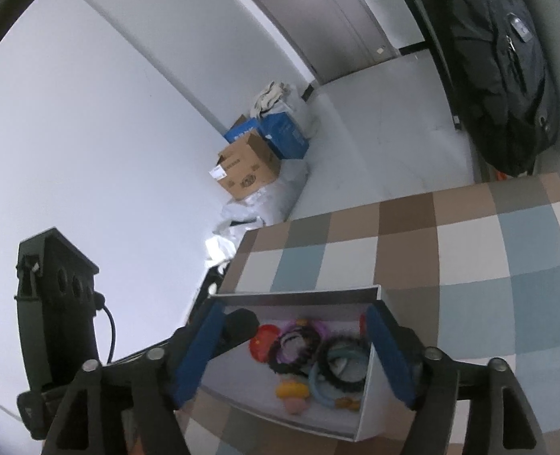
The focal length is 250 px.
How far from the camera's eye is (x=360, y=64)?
72.68 inches

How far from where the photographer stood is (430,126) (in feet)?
2.946

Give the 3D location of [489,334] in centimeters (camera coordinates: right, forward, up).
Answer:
(14.7, 11.5, -7.4)

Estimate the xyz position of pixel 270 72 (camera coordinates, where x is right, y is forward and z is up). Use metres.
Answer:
(-0.095, 1.732, 1.267)

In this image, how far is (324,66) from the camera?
6.530 ft

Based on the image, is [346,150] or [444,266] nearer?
[444,266]

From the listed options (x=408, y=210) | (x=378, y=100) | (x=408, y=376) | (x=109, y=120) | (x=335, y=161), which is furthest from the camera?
(x=378, y=100)

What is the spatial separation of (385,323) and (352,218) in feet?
0.651

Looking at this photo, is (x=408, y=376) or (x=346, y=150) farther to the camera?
(x=346, y=150)

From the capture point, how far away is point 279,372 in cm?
17.9

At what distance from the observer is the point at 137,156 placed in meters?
0.928

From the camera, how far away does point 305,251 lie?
294 mm

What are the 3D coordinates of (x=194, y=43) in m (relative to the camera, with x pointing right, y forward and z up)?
(-0.560, 1.186, 1.167)

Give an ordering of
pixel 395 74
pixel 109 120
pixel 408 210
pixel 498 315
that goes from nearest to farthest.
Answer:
pixel 498 315 → pixel 408 210 → pixel 109 120 → pixel 395 74

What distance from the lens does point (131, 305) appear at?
2.761ft

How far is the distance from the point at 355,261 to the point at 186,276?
38.17 inches

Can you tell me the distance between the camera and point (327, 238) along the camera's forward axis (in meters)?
0.284

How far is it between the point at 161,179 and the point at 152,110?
1.159ft

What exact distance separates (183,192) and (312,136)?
34.45 inches

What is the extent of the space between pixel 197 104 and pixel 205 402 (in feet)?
4.503

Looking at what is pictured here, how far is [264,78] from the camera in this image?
5.468 ft

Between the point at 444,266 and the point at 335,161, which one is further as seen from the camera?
the point at 335,161

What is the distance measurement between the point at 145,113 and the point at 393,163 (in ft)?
3.719
